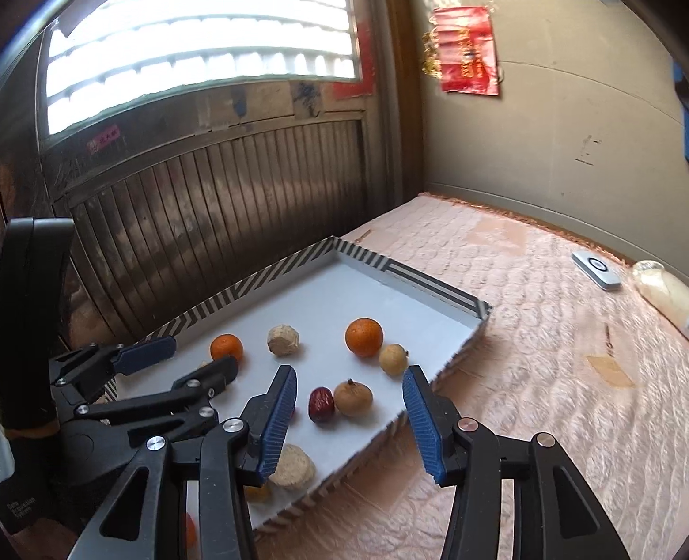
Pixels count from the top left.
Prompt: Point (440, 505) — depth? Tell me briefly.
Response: Depth: 4.7 inches.

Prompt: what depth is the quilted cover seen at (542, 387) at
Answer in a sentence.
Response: The depth is 7.0 inches.

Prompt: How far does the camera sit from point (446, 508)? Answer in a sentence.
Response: It's 4.6 inches away.

